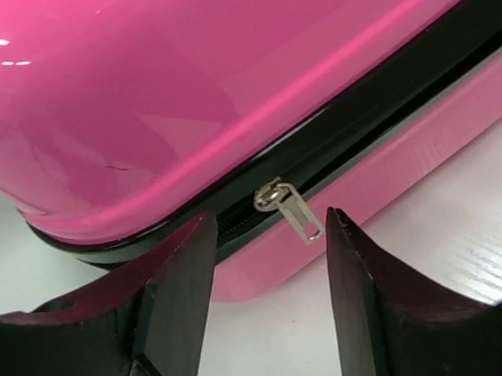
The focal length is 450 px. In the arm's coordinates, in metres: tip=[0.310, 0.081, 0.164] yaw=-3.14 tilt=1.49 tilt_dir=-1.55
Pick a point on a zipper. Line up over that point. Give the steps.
Zipper: pixel (277, 194)
Spot straight below the gripper: (351, 328)
Error right in the image ≈ -0.005 m
Error up in the image ≈ 0.023 m
Image right, in the arm's axes = (cos(yaw), sin(yaw)) = (cos(-3.14), sin(-3.14)) = (-1.000, -0.002)
Image up, in the arm's axes = (-sin(yaw), cos(yaw)) = (0.002, -1.000)
Move = error right × image right + error up × image up = -0.005 × (-1.000, -0.002) + 0.023 × (0.002, -1.000) = (0.005, -0.023) m
New position = tip + move = (0.310, 0.081) + (0.005, -0.023) = (0.315, 0.058) m
Length of the move = √(0.005² + (-0.023)²) = 0.024 m
Already lined up (within 0.02 m)? 0.024 ≥ 0.02, so no
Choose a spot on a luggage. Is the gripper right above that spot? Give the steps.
Luggage: pixel (153, 57)
Spot straight below the gripper: (351, 328)
Error right in the image ≈ -0.023 m
Error up in the image ≈ 0.036 m
Image right, in the arm's axes = (cos(yaw), sin(yaw)) = (cos(-3.14), sin(-3.14)) = (-1.000, -0.002)
Image up, in the arm's axes = (-sin(yaw), cos(yaw)) = (0.002, -1.000)
Move = error right × image right + error up × image up = -0.023 × (-1.000, -0.002) + 0.036 × (0.002, -1.000) = (0.023, -0.036) m
New position = tip + move = (0.310, 0.081) + (0.023, -0.036) = (0.333, 0.045) m
Length of the move = √(0.023² + (-0.036)²) = 0.043 m
Lined up (within 0.02 m)? 0.043 ≥ 0.02, so no
